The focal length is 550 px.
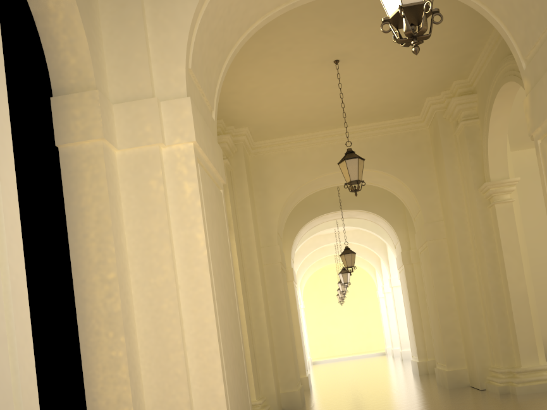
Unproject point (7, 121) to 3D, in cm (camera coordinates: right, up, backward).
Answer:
(-94, 29, -208)

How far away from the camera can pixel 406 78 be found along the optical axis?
11.8 m

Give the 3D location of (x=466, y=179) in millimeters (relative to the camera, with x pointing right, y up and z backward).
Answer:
(4219, 545, -12252)

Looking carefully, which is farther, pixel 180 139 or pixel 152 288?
pixel 180 139

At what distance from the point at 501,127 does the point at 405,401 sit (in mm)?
5914

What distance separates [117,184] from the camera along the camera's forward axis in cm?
518

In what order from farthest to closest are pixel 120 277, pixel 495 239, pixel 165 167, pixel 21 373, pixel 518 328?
pixel 495 239, pixel 518 328, pixel 165 167, pixel 120 277, pixel 21 373

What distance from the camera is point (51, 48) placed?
5.16 meters

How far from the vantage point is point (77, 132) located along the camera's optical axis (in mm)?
4995

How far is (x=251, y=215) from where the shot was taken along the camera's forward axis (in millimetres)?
12885

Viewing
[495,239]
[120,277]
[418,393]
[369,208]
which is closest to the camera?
[120,277]

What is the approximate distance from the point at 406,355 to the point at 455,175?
1522 centimetres

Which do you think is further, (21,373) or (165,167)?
(165,167)

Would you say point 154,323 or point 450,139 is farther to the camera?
point 450,139

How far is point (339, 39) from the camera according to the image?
32.9 ft

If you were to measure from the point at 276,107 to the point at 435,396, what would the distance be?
7.14 metres

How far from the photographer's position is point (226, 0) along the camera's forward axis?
616 centimetres

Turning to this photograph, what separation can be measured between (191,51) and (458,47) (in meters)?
6.73

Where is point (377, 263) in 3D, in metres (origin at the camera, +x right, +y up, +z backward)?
(5.79, -3.23, -30.51)

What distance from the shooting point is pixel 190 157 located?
5315 mm

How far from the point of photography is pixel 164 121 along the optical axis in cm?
539

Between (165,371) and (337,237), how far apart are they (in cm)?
2282

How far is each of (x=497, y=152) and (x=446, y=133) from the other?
1747mm
